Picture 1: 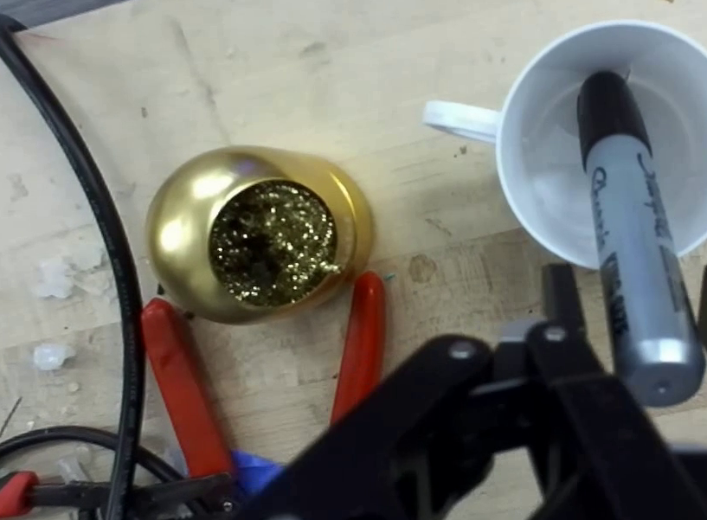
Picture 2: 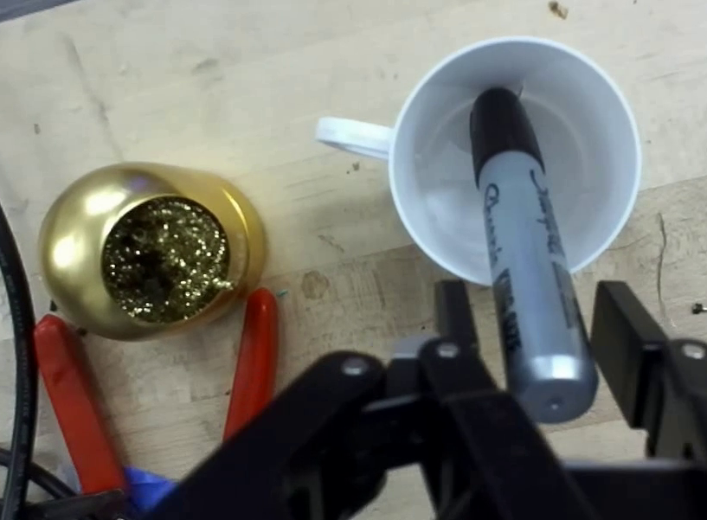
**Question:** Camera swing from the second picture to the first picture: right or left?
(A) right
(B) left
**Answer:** (B)

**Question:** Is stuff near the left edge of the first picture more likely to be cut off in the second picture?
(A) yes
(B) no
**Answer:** (A)

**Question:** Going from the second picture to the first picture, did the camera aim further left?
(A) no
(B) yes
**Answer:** (B)

